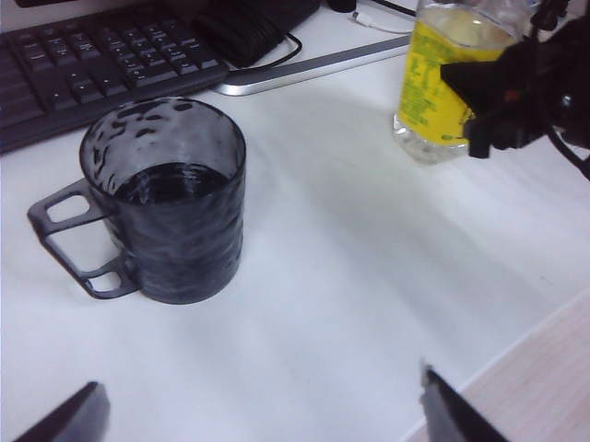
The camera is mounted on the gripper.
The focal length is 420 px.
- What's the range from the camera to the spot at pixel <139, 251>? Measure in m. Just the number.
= 0.213
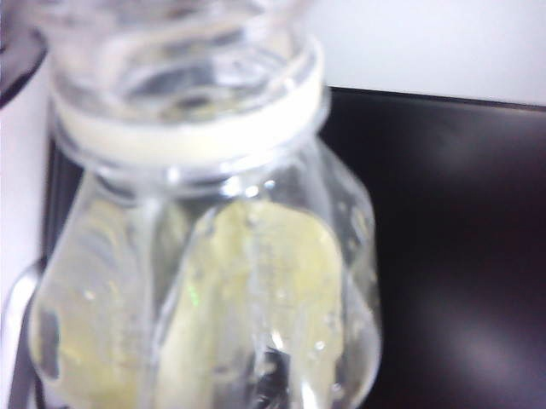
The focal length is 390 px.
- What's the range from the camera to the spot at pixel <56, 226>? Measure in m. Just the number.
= 0.216
